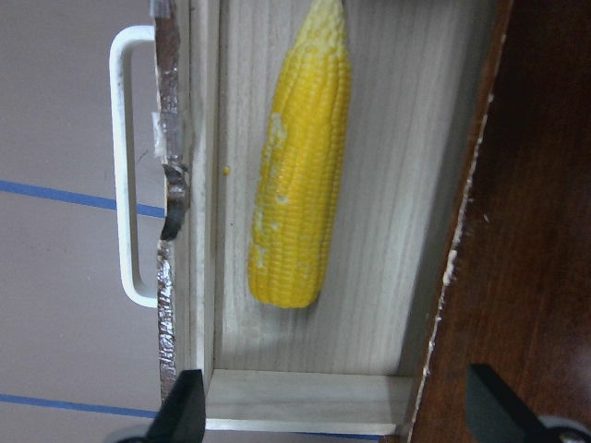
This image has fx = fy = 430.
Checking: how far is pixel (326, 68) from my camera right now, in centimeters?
That's 23.4 centimeters.

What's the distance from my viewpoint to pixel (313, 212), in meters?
It's about 0.256 meters away.

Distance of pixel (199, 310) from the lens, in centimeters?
Looks like 27.2 centimeters.

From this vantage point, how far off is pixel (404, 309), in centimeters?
Estimated at 31.6 centimeters.

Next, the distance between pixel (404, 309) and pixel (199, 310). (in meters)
Straight line: 0.148 meters.

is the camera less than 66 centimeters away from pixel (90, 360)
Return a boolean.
true

